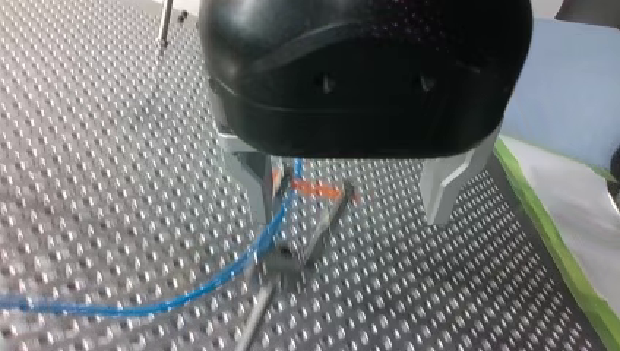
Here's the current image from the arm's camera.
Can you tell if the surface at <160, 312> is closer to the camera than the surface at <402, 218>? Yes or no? yes
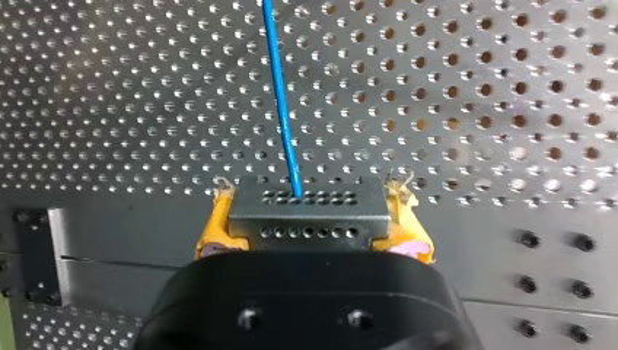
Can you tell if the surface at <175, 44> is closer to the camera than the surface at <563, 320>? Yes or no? no
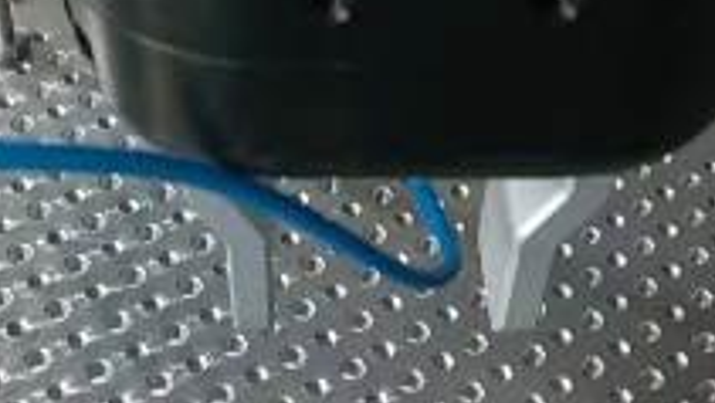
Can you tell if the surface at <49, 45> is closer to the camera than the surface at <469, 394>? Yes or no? no
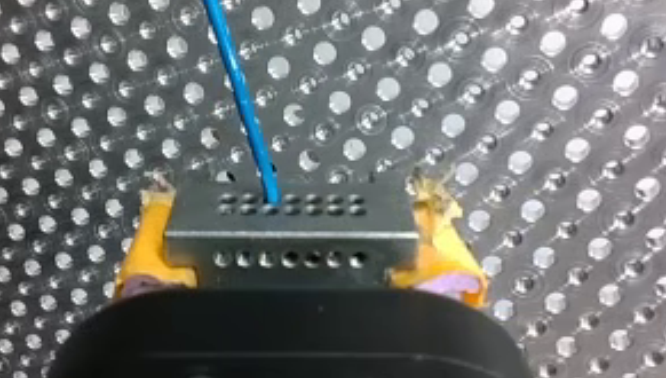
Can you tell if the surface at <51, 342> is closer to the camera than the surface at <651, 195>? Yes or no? no
